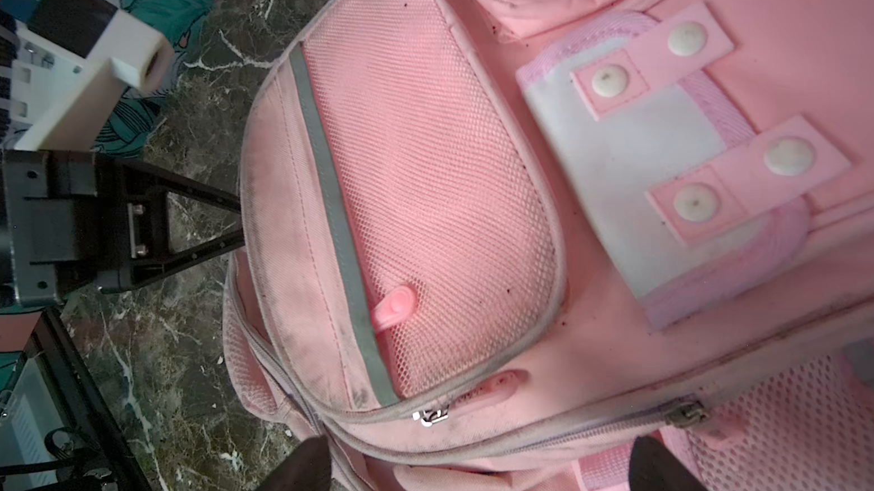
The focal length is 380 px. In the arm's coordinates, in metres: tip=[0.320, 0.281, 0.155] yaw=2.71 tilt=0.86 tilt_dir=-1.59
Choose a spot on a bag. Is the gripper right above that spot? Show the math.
Bag: at (437, 196)
Where the gripper would land: (527, 429)
Offset right in the picture ≈ -0.035 m
Offset up in the picture ≈ 0.087 m
Picture right, in the arm's axes = (cos(yaw), sin(yaw)) = (cos(2.71), sin(2.71)) = (-0.908, 0.418)
Picture up, in the arm's axes = (-sin(yaw), cos(yaw)) = (-0.418, -0.908)
Move = offset right × picture right + offset up × picture up = -0.035 × (-0.908, 0.418) + 0.087 × (-0.418, -0.908) = (-0.005, -0.094) m
New position = tip + move = (0.320, 0.281) + (-0.005, -0.094) = (0.315, 0.187) m
Length of the move = √((-0.005)² + (-0.094)²) = 0.094 m
Lined up (within 0.02 m)? 0.094 ≥ 0.02, so no
